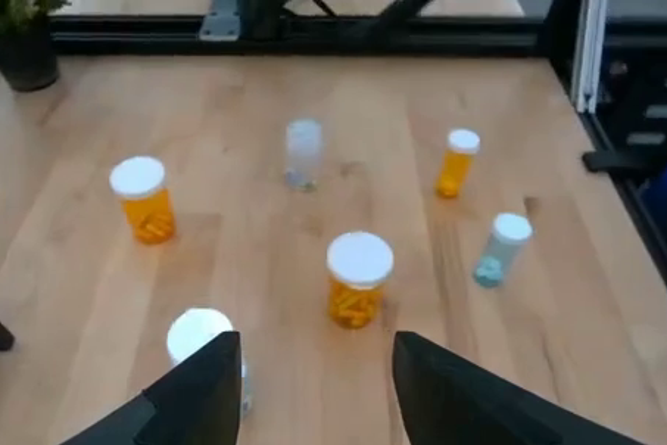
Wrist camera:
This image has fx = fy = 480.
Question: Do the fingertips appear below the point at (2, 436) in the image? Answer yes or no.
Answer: No

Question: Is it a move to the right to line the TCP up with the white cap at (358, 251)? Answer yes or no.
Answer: Yes

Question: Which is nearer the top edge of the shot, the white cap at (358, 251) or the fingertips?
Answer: The white cap at (358, 251)

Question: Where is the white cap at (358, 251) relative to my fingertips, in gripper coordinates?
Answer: Right 0.049 meters / down 0.046 meters / forward 0.221 meters

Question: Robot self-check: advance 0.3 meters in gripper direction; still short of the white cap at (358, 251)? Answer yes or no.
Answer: No

